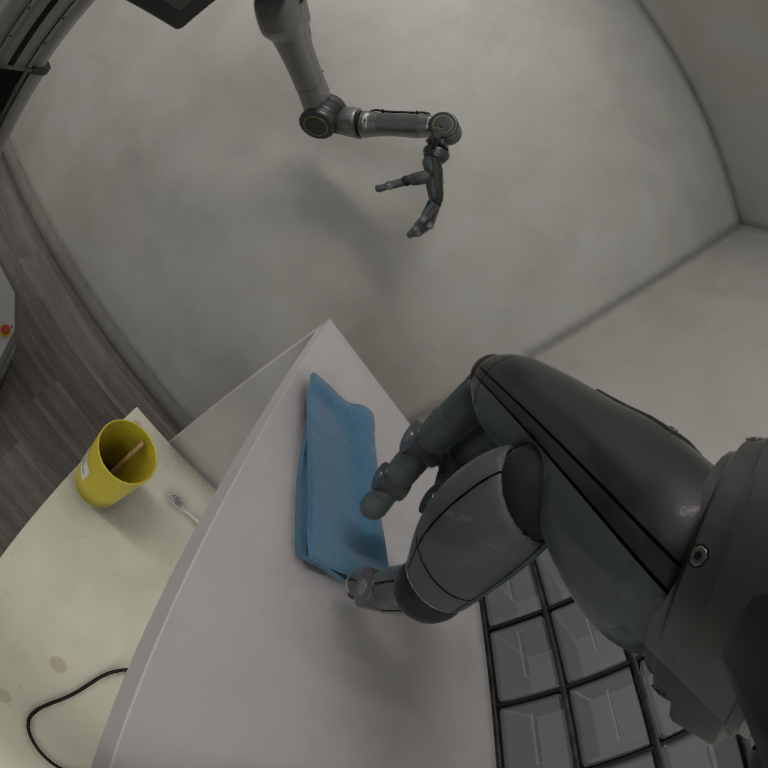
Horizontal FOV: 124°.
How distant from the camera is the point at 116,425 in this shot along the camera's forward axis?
0.335 meters

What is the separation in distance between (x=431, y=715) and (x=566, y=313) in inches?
48.30

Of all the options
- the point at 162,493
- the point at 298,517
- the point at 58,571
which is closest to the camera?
the point at 298,517

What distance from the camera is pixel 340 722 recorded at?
0.124 meters

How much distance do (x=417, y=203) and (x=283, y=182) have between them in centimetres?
43.1

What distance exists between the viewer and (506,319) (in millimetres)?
1150

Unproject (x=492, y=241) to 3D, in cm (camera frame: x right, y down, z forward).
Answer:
(34.5, -45.3, 103.4)

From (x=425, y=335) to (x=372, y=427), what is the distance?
3.013ft

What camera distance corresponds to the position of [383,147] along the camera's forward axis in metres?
0.915

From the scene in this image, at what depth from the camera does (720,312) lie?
2.283 ft

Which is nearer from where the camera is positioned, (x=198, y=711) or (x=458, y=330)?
(x=198, y=711)

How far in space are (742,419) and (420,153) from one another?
110.0 centimetres

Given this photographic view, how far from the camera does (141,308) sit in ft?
3.875

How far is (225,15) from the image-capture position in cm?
65.7

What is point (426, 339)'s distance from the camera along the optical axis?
1.200 meters

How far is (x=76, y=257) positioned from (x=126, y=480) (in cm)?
139.3

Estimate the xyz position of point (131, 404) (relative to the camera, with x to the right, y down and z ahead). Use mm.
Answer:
(-1054, 86, 1224)

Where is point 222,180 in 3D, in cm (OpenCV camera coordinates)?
(-53.8, -67.7, 96.5)

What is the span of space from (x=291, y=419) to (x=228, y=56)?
1.311 meters

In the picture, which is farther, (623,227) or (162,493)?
(623,227)

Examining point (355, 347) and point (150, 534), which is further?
point (355, 347)

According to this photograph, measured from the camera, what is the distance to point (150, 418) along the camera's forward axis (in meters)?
1.286

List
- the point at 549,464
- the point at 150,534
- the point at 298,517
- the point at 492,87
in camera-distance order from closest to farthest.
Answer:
1. the point at 549,464
2. the point at 298,517
3. the point at 150,534
4. the point at 492,87
